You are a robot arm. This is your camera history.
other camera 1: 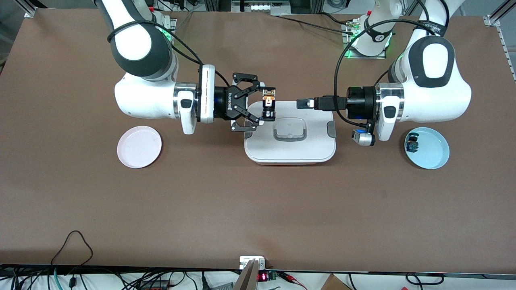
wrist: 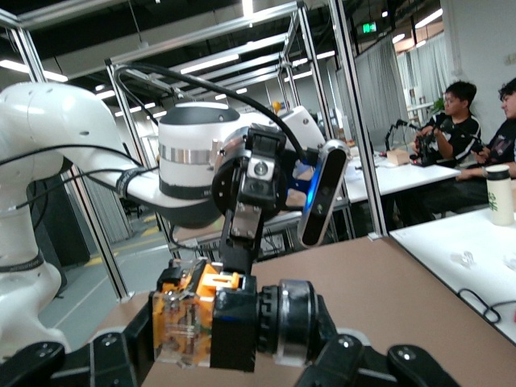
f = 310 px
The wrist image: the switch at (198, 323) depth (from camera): 122 millimeters
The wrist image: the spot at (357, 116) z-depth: 1226 millimeters
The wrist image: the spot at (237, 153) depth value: 250 millimeters
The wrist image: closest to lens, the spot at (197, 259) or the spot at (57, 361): the spot at (57, 361)
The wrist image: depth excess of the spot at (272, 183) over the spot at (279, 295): 99 millimeters
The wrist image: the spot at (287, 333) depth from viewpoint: 121 millimeters
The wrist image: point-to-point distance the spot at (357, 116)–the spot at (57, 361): 1265 millimeters
